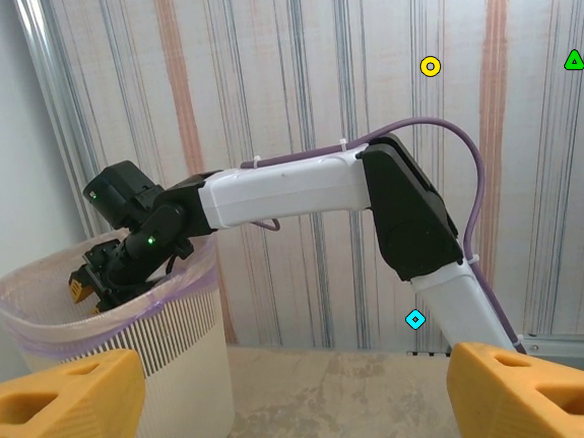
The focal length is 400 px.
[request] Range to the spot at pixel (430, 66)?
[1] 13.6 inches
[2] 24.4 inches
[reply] [2]
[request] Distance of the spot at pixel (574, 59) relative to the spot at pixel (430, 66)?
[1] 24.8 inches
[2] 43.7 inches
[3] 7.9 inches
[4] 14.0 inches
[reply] [3]
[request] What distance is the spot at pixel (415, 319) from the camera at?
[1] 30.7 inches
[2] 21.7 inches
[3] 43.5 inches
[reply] [1]
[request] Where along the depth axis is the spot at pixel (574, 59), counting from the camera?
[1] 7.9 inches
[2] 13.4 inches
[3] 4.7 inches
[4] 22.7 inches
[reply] [4]
